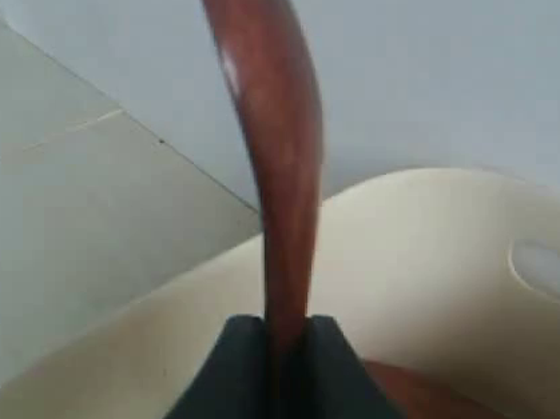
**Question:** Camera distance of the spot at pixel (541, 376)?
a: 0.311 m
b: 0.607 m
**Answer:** a

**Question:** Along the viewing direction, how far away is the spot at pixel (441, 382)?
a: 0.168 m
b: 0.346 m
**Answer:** b

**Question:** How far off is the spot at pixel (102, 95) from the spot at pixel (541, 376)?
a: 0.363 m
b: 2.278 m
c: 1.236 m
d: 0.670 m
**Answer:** d

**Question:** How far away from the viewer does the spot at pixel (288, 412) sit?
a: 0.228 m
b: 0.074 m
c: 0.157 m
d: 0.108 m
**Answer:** d

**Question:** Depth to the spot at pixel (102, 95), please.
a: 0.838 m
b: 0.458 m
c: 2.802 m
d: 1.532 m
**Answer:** a

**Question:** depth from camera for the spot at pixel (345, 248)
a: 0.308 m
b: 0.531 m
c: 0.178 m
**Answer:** a

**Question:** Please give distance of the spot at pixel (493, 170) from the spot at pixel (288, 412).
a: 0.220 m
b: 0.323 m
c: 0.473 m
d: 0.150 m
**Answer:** a

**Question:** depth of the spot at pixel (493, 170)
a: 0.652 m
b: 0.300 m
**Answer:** b

